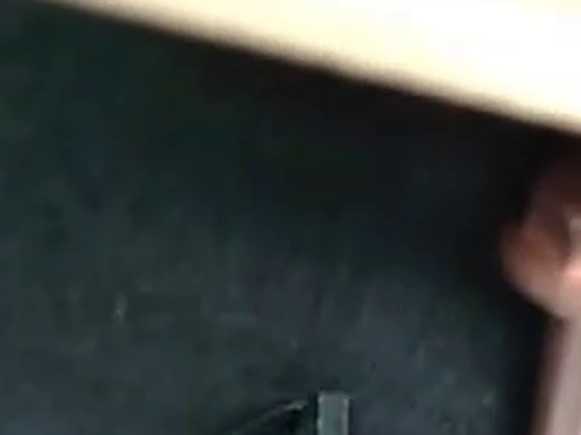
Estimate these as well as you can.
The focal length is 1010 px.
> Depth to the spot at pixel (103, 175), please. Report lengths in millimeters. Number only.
117
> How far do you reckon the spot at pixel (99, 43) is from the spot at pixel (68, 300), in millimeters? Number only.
31
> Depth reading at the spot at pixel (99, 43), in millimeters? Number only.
111
